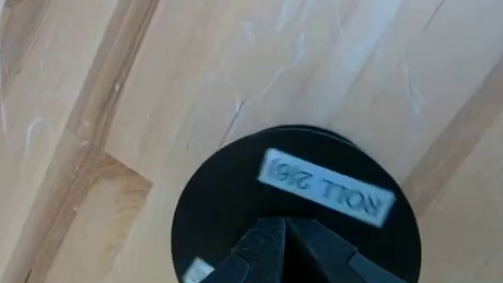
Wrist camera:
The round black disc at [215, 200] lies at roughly 9.8 centimeters from the camera.
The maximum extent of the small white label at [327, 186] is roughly 3.5 centimeters.
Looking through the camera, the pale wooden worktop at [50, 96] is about 13.8 centimeters away.
